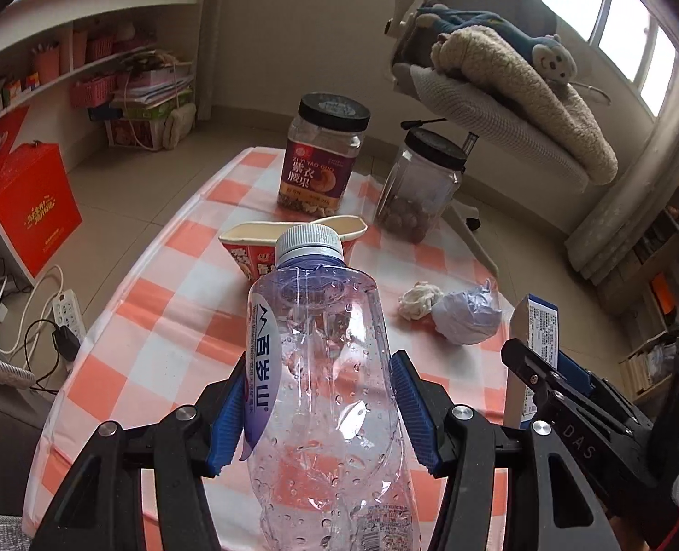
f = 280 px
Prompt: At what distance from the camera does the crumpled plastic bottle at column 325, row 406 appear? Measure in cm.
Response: 8.3cm

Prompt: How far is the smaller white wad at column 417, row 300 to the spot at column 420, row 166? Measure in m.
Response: 0.181m

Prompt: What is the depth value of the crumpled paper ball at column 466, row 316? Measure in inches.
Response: 11.9in

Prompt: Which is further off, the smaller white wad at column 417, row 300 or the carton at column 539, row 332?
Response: the smaller white wad

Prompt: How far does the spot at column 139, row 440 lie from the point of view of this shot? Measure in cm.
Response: 5.7cm

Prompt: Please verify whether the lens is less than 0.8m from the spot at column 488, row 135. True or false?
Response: true

